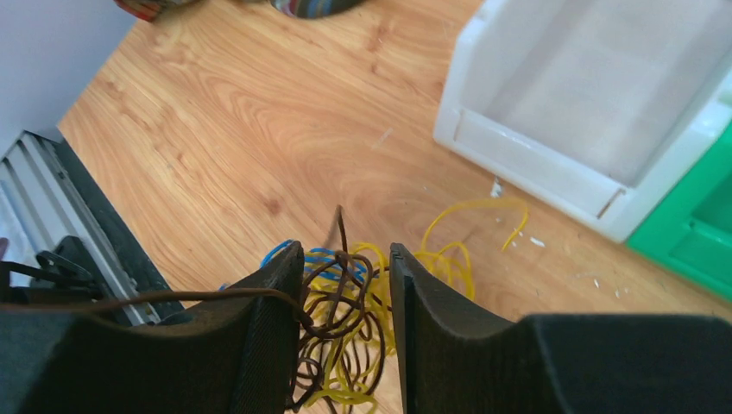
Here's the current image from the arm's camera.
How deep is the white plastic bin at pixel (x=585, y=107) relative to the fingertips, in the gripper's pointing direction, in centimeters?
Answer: 12.0
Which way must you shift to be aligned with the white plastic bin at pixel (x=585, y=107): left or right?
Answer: right
